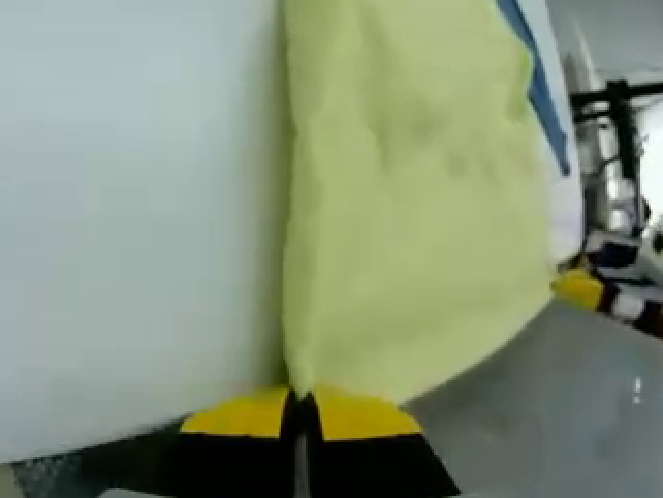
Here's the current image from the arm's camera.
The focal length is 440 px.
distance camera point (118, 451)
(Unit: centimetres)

9.3 centimeters

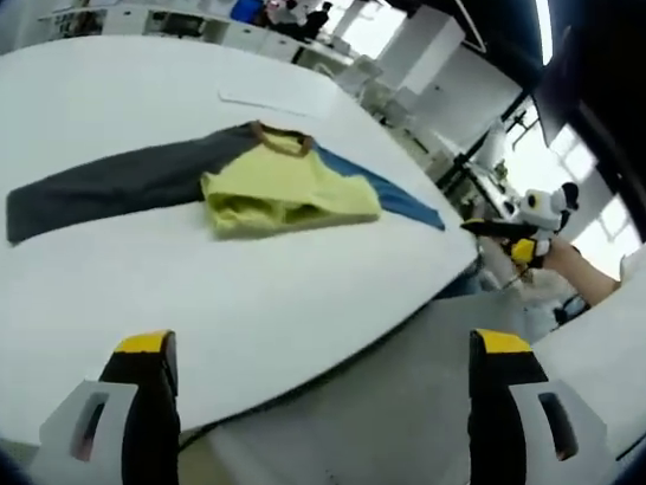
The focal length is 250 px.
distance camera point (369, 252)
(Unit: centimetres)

41.8 centimeters

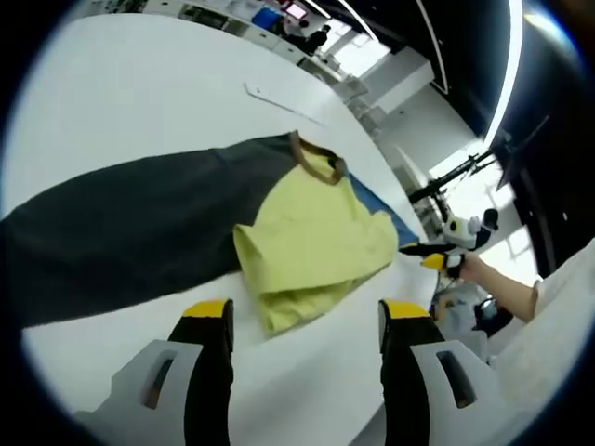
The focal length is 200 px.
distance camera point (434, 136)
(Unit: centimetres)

359.3 centimeters

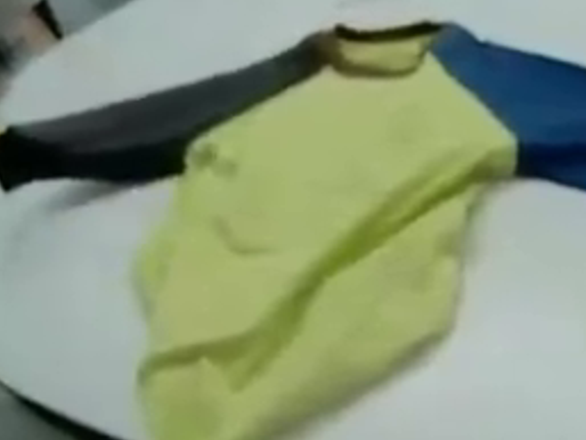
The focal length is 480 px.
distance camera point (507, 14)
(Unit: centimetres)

43.5 centimeters

